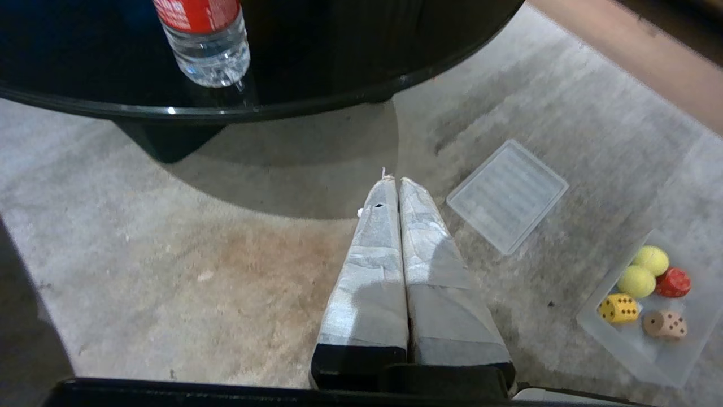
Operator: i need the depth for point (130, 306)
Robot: 65.5 centimetres.
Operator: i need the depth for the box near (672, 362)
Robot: 68.3 centimetres.
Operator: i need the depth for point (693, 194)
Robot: 92.1 centimetres.
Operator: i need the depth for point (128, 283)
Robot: 67.2 centimetres.
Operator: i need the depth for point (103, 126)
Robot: 81.3 centimetres.
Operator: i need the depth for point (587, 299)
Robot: 76.2 centimetres.
